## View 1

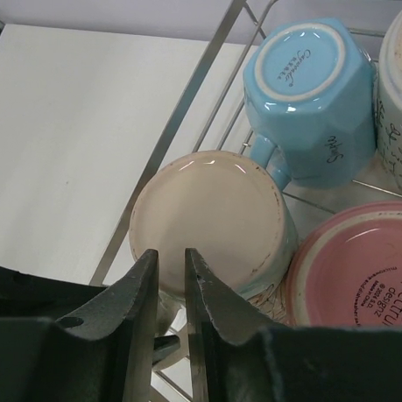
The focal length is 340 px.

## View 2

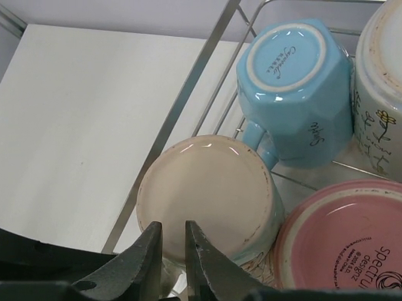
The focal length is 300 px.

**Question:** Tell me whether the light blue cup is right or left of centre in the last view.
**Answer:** Right.

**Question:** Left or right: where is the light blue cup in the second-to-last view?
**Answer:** Right.

